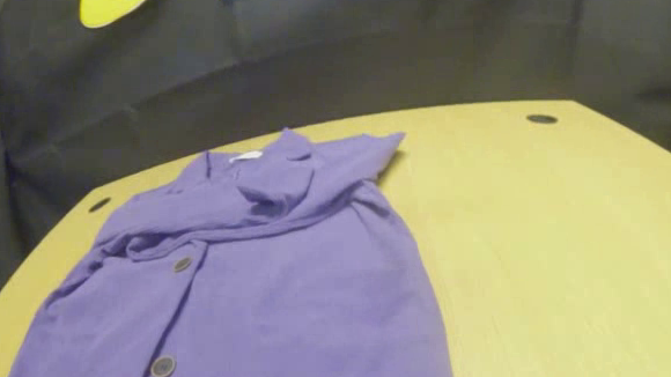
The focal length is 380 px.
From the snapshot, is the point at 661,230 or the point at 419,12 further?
the point at 419,12

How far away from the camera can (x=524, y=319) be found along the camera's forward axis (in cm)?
18.3

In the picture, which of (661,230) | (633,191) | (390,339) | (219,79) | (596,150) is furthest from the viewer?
(219,79)

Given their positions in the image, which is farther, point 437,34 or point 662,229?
point 437,34

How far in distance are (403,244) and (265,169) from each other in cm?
24.3

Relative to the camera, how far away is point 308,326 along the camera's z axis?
0.706ft

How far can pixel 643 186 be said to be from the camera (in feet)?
0.962

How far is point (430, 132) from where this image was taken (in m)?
0.544

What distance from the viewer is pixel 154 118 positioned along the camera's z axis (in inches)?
29.40

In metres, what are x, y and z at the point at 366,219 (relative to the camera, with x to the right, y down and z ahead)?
(0.026, 0.030, 0.316)

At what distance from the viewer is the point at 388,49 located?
64.6 centimetres

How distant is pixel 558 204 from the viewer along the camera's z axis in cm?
29.3

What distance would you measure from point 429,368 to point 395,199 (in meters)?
0.215

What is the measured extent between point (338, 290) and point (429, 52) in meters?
0.571

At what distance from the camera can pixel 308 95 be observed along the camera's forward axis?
704 mm

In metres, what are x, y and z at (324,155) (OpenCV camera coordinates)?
(-0.015, -0.050, 0.491)

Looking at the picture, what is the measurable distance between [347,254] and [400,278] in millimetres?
54

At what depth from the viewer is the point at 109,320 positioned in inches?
10.52

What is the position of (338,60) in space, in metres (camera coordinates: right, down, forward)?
(-0.007, -0.275, 0.665)

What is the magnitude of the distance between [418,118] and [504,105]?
0.581 ft

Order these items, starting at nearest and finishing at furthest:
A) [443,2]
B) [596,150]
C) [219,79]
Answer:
1. [596,150]
2. [443,2]
3. [219,79]

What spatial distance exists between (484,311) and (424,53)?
58.7 cm

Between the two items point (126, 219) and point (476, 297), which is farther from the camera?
point (126, 219)
